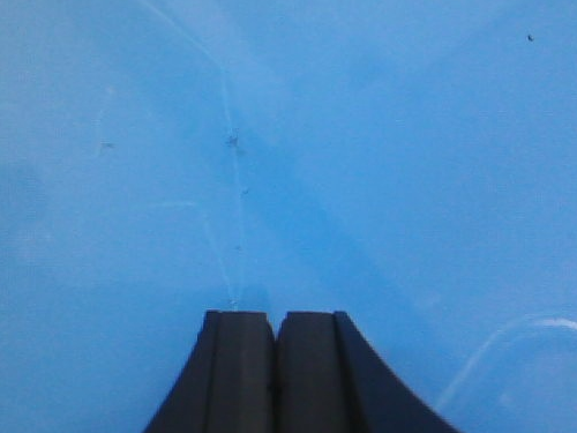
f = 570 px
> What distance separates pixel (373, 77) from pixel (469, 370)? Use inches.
They're about 3.1 inches apart.
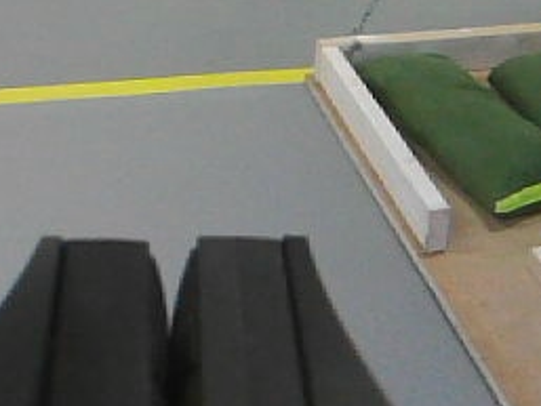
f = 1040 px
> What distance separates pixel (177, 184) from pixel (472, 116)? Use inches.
They're about 18.8 inches apart.
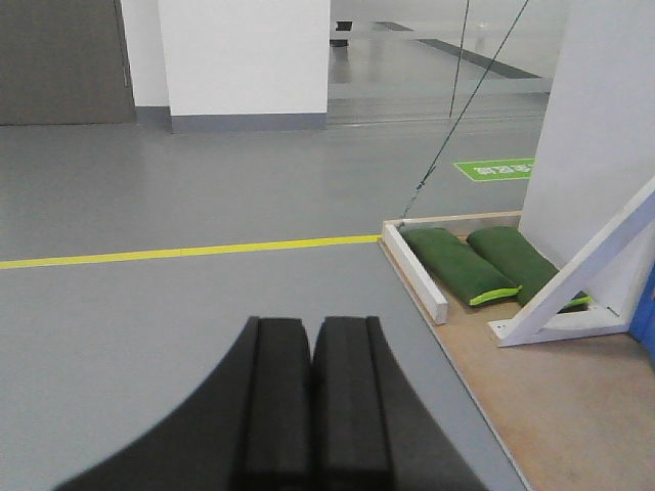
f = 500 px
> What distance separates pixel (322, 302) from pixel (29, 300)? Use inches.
They're about 36.2 inches apart.
